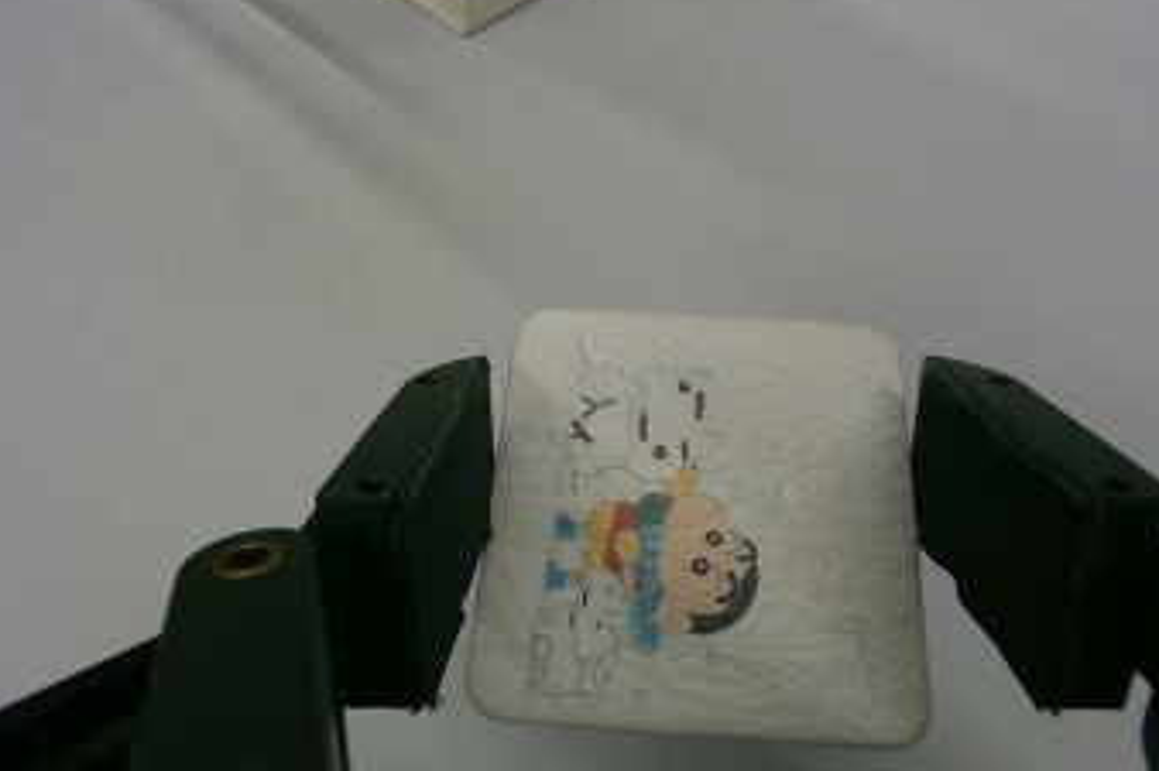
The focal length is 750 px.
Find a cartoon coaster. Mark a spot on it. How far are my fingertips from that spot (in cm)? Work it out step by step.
Where the fingertips would meet: pixel (695, 416), depth ≈ 11.2 cm
Cartoon coaster: pixel (701, 591), depth ≈ 8.4 cm
Ahead = object depth - fingertip depth = 8.4 - 11.2 = -2.8 cm
Right of the fingertips ≈ -0.2 cm
Down from the fingertips ≈ 1.8 cm
Distance = √(ahead² + right² + down²) = √((-2.8)² + (-0.2)² + 1.8²) = 3.3 cm
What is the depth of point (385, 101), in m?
0.23
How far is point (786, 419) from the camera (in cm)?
9.3
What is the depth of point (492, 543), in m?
0.09
